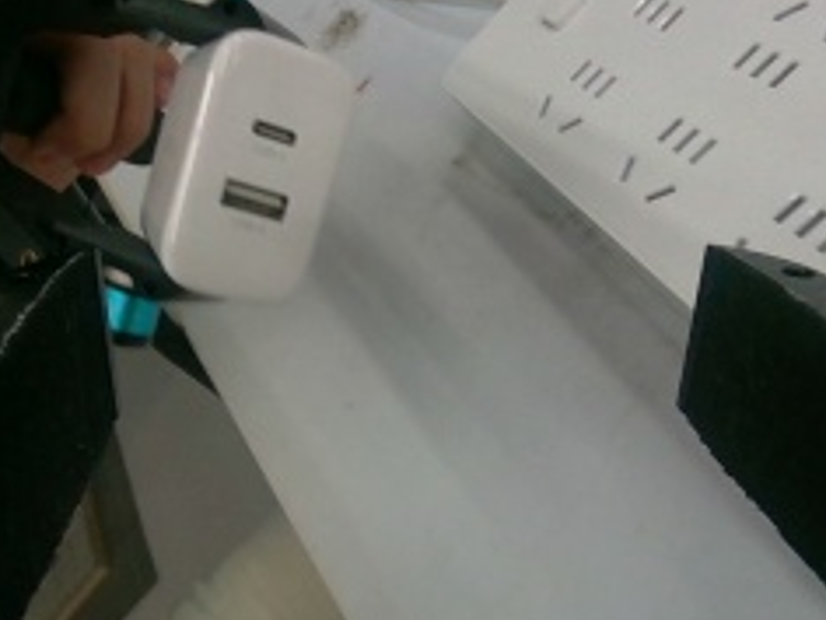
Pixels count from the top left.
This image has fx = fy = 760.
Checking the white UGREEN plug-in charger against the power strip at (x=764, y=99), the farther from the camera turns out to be the power strip.
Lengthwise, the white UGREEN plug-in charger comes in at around 0.053 m.
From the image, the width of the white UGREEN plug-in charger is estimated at 0.036 m.
